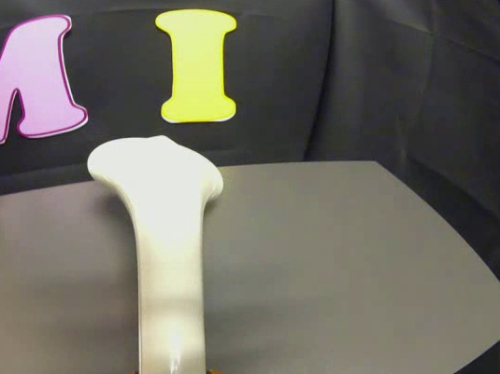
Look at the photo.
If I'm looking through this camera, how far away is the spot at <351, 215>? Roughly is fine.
Approx. 30 cm
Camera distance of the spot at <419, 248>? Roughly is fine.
Approx. 27 cm
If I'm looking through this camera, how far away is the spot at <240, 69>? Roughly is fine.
Approx. 63 cm
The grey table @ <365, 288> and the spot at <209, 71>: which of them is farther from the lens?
The spot at <209, 71>
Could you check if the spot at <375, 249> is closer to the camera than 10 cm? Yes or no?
No
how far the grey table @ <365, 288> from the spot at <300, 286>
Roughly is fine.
Approx. 6 cm
